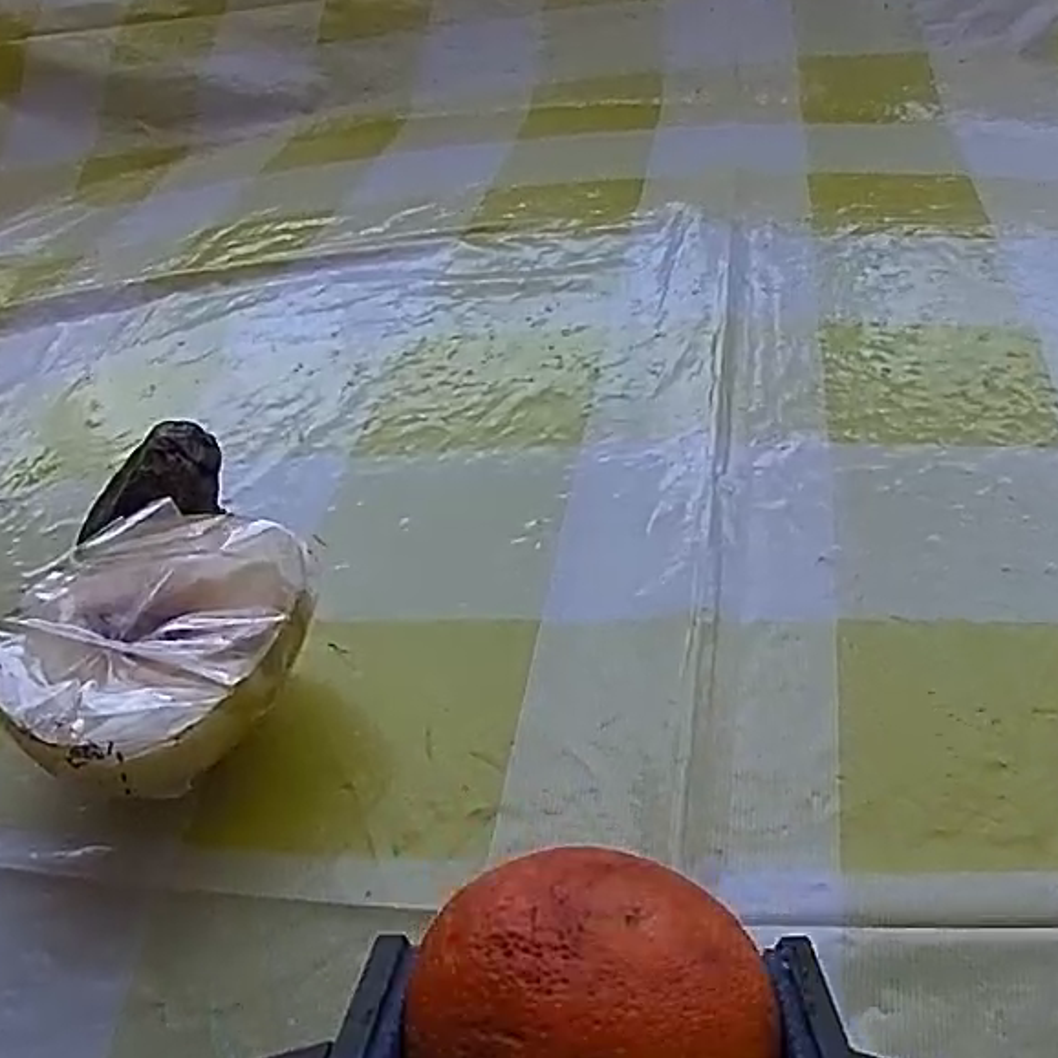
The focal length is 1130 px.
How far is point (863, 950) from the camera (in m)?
0.16
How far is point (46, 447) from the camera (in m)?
0.29
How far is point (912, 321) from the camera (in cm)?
27.7
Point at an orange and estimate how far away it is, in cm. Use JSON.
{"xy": [588, 1020], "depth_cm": 9.6}
